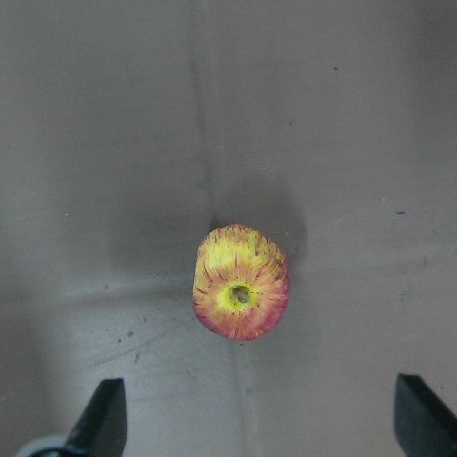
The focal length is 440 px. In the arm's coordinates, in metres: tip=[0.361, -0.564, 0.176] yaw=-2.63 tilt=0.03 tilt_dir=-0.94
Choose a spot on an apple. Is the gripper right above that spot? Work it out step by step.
Apple: at (243, 275)
Where the gripper would land: (246, 309)
Gap right in the picture: about -0.002 m
Gap up in the picture: about 0.022 m
Picture right, in the arm's axes = (cos(yaw), sin(yaw)) = (cos(-2.63), sin(-2.63)) = (-0.872, -0.490)
Picture up, in the arm's axes = (-sin(yaw), cos(yaw)) = (0.490, -0.872)
Move = gap right * picture right + gap up * picture up = -0.002 * (-0.872, -0.490) + 0.022 * (0.490, -0.872) = (0.013, -0.018) m
Goal = tip + move = (0.361, -0.564) + (0.013, -0.018) = (0.374, -0.582) m
Distance to move = sqrt(0.013^2 + (-0.018)^2) = 0.022 m
Lined up (within 0.02 m)? 0.022 >= 0.02, so no
